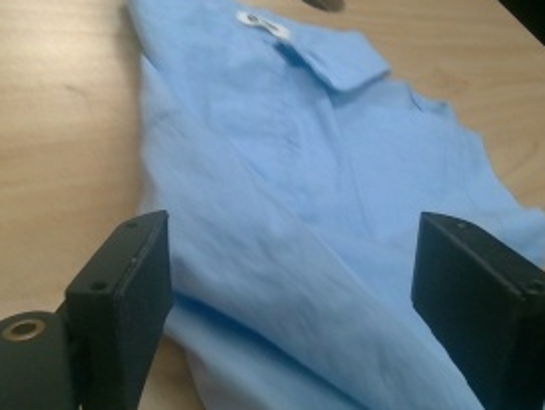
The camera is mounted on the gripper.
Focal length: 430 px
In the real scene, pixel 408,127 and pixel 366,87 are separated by 3.3 cm, point to point.
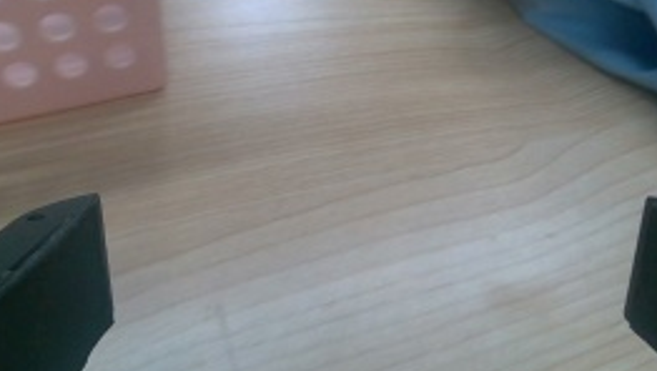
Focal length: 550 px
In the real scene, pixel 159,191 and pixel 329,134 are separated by 6.1 cm, point to point.
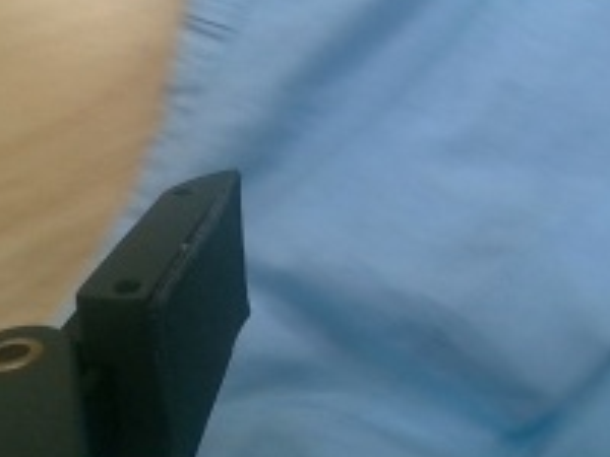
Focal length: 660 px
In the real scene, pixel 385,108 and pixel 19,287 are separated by 8.7 cm, point to point.
